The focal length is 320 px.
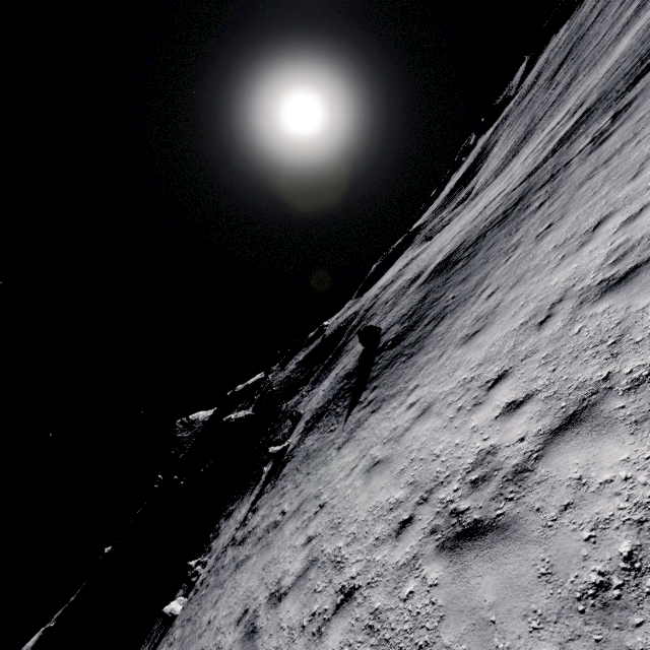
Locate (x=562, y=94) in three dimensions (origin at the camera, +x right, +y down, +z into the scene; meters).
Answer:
(18.98, -18.41, 26.02)

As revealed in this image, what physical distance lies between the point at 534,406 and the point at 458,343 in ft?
16.3

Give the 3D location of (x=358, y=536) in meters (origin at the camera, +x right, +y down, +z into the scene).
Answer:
(0.58, 3.69, 5.67)

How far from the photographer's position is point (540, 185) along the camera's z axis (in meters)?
13.4

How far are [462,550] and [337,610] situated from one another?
7.78ft

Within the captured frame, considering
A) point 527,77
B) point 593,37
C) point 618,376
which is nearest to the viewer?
point 618,376

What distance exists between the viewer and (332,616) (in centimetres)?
458

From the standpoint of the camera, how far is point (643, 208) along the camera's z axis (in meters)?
5.51

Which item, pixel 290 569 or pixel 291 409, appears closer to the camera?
pixel 290 569

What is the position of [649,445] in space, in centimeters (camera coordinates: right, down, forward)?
(256, 95, 256)

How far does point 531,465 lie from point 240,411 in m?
51.9

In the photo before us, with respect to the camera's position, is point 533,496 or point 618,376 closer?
point 533,496

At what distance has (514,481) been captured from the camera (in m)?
3.54

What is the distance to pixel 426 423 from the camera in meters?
6.86

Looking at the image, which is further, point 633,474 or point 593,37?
point 593,37

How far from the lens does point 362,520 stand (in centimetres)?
600

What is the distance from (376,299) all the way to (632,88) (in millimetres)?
23035

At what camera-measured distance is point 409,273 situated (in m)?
27.4

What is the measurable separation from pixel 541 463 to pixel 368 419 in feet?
26.7

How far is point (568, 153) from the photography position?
1324cm

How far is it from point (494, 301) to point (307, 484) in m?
8.66

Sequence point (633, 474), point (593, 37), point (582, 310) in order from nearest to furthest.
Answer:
point (633, 474) → point (582, 310) → point (593, 37)

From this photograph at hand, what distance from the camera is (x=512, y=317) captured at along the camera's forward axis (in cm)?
708
